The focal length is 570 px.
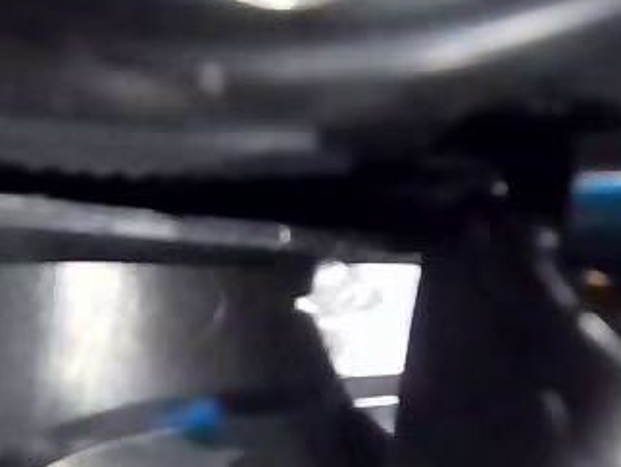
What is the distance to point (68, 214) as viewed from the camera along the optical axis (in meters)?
0.072

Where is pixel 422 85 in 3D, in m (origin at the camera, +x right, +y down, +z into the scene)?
(0.010, -0.013, 0.057)

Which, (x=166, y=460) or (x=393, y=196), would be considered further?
(x=166, y=460)

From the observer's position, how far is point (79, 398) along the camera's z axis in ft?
0.290

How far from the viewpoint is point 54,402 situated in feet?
0.289

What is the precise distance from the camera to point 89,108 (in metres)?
0.057

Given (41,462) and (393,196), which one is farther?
(41,462)

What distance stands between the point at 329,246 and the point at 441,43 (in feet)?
0.098

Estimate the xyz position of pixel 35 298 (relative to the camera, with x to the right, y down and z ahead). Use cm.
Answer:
(-4.2, 1.0, 8.5)

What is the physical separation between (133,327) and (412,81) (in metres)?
0.056

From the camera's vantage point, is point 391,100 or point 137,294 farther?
point 137,294

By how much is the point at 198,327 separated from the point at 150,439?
24 millimetres

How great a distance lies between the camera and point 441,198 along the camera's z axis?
0.188ft

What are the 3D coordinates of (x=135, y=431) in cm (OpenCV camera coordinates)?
(-2.9, 3.3, 9.1)

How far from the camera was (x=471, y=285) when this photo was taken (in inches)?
1.97

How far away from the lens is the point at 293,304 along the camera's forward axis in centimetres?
9.0

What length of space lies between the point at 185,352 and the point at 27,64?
0.151ft

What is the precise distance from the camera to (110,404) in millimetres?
90

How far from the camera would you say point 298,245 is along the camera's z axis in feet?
0.260
